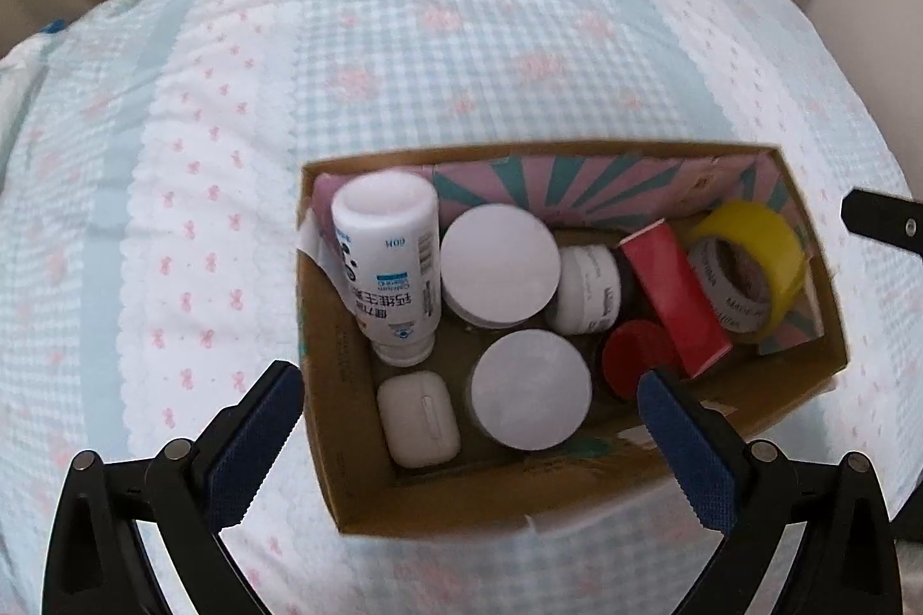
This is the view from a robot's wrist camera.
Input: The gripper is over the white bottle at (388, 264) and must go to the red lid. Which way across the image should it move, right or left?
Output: Right
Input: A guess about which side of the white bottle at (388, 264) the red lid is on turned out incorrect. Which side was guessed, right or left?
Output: Left
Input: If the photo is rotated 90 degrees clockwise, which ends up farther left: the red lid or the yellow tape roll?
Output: The red lid
